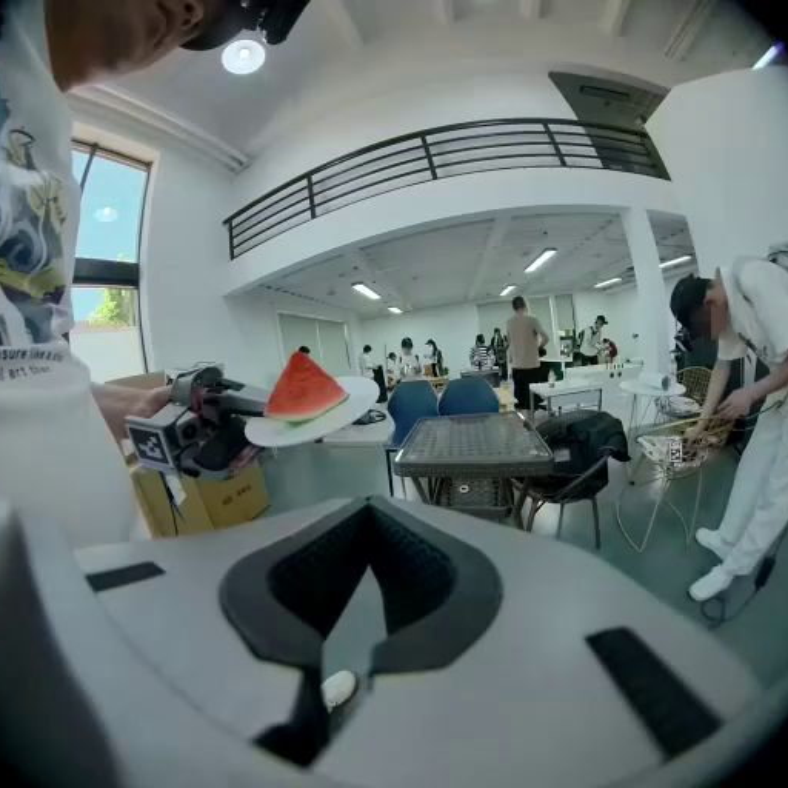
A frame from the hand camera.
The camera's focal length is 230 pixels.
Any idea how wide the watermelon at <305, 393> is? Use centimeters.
6.7 cm, roughly.
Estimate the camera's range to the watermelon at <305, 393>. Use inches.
9.1 in or so.
